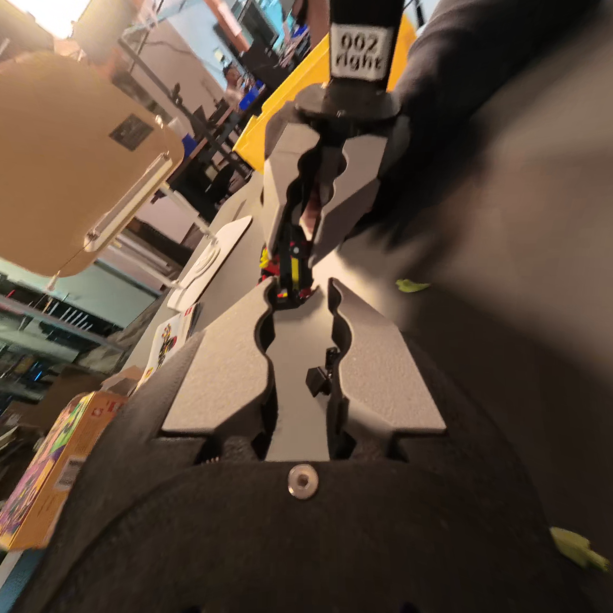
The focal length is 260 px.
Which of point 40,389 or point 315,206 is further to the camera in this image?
point 40,389

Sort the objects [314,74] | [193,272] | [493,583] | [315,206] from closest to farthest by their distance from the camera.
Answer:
[493,583] → [315,206] → [314,74] → [193,272]

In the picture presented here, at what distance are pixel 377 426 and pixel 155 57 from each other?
634.4 centimetres

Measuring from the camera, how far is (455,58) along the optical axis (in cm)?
21.7

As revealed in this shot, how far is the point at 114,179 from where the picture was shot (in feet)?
1.376

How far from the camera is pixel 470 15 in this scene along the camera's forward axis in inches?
8.30

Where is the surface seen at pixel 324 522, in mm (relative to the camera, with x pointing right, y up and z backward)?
(3, -38, -45)

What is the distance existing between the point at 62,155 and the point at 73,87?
0.131 m

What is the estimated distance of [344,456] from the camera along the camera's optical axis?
14.2cm

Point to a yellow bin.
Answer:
(296,87)

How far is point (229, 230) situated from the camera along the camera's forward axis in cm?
55.8

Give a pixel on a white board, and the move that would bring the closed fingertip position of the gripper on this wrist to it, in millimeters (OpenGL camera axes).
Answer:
(212, 255), offset (-187, 86, -358)

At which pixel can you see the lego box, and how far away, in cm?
(49, 471), 29.3 cm

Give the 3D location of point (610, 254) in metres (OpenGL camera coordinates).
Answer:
(0.138, 0.024, -0.117)

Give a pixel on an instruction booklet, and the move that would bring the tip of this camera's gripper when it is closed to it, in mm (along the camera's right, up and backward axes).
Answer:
(169,338), offset (-216, -66, -252)

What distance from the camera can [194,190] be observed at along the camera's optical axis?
2.533m

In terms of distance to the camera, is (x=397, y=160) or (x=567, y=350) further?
(x=397, y=160)

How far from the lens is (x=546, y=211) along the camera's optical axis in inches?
5.74

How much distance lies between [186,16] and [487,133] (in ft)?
22.424

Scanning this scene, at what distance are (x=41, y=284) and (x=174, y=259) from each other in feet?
7.972

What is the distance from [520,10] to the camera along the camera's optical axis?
0.680 feet
